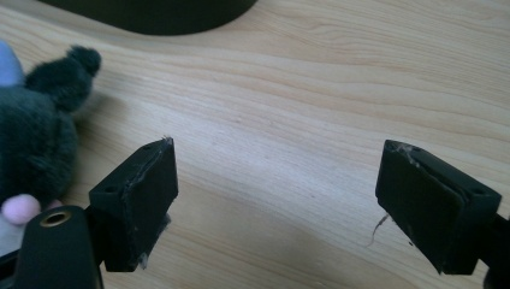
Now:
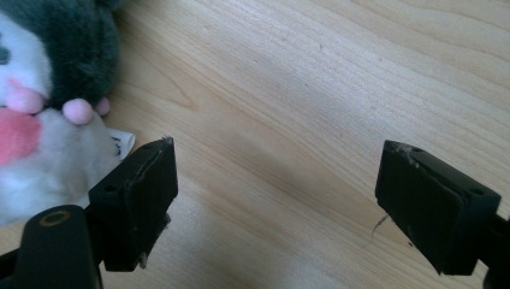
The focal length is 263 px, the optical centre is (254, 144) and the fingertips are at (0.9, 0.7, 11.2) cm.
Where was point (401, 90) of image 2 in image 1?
[353, 146]
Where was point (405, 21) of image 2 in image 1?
[336, 93]
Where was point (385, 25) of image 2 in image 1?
[321, 98]
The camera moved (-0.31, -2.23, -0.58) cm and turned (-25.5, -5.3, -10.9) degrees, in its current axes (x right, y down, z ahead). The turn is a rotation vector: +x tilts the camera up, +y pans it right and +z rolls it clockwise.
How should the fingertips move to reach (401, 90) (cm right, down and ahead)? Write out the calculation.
In image 1: (353, 146)
Lens distortion: small
Corrected for the turn = (353, 146) rotated by (25.5, 5.3, 10.9) degrees = (402, 44)
Disparity in y = 44 - 90 = -46 px
Pixels from centre = 44 - 144 = -100 px
Depth = (focal length × move down - pixels from centre × move ahead) / disparity = (263 × (-2.23) - (-100) × (-0.58)) / (-46) = (-586.49 - 58) / (-46) = -644.49 / (-46) = 14.0 cm
Right of the camera = (x - centre x) × depth / focal length = (401 - 254) × 14.0 / 263 = 7.8 cm
Down from the camera = (y - centre y) × depth / focal length = (90 - 144) × 14.0 / 263 = -2.9 cm
From the fingertips = (right, down, depth) - fingertips = (7.8, -2.9, 14.0) - (0.9, 0.7, 11.2) = (6.9, -3.6, 2.8) cm
If I closed now, would that point be between the fingertips? no
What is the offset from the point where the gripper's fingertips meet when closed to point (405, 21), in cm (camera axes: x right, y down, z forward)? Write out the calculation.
In image 1: (336, 93)
Lens distortion: small
Corrected for the turn = (336, 93) rotated by (25.5, 5.3, 10.9) degrees = (408, -29)
Disparity in y = -29 - 21 = -50 px
Pixels from centre = -29 - 144 = -173 px
Depth = (focal length × move down - pixels from centre × move ahead) / disparity = (263 × (-2.23) - (-173) × (-0.58)) / (-50) = (-586.49 - 100.34) / (-50) = -686.83 / (-50) = 13.7 cm
Right of the camera ≈ 8.0 cm
Down from the camera ≈ -6.5 cm
From the fingertips = (right, down, depth) - fingertips = (8.0, -6.5, 13.7) - (0.9, 0.7, 11.2) = (7.1, -7.2, 2.5) cm
If I closed now, would that point be between the fingertips? no
